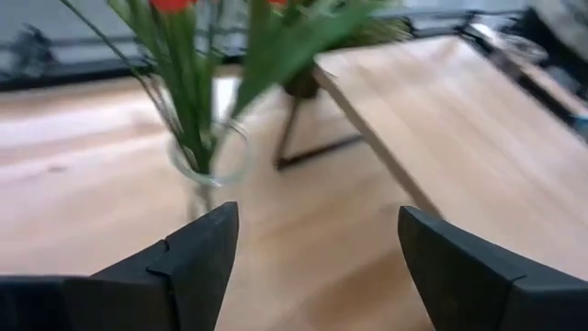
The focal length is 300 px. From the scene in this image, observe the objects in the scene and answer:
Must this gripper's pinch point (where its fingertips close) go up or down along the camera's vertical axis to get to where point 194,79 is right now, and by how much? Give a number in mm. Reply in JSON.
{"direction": "up", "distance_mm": 58}

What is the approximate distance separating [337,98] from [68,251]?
0.831 feet

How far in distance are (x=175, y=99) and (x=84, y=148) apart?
0.23 metres

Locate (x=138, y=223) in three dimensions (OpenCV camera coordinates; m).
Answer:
(-0.145, 0.052, 0.273)

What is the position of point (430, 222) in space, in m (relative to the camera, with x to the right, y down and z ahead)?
(0.041, 0.017, 0.089)

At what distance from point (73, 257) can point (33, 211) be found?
0.06m

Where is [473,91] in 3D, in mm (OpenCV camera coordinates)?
(159, -69, 265)

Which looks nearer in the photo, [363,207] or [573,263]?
[573,263]

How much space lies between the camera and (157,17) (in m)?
0.11

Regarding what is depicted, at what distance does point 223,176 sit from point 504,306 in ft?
0.94

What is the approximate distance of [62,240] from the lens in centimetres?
25.0

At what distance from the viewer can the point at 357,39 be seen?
265mm

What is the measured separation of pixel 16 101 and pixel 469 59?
47.3 centimetres

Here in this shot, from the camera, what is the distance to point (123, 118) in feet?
1.09

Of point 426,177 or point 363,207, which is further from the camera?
point 363,207

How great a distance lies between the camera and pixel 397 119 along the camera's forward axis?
0.21 m

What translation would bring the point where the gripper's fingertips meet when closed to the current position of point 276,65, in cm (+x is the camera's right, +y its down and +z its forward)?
(-2.0, -7.1, 4.3)

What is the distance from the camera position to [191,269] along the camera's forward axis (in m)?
0.07

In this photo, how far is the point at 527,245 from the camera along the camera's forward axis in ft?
0.58

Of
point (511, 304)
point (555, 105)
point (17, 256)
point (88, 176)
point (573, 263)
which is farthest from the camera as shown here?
point (555, 105)

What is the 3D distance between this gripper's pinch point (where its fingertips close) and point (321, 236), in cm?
20.7

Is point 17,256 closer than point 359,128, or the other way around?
point 359,128

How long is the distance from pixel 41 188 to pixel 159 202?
103 mm

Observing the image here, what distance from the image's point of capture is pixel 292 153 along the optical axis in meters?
0.36

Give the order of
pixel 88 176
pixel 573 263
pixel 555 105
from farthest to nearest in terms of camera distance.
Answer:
pixel 555 105, pixel 88 176, pixel 573 263

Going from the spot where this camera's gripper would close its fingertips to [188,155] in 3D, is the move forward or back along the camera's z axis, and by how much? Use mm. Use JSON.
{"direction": "forward", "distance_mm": 50}

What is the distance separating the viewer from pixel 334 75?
224mm
